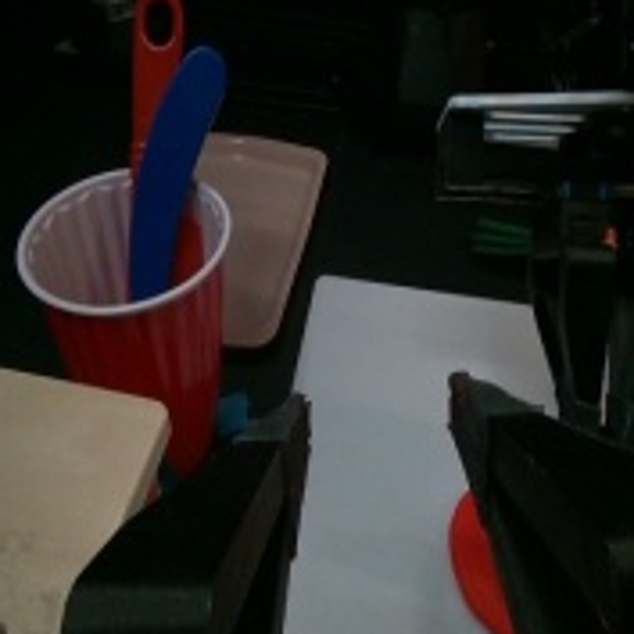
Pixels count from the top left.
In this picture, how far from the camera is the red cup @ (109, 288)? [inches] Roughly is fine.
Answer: 12 in
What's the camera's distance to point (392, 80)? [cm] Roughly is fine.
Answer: 55 cm
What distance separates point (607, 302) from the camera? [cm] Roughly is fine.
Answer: 22 cm
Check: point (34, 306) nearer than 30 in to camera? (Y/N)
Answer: Y
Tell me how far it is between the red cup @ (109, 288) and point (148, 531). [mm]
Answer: 250 mm
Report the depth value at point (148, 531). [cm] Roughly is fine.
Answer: 9 cm
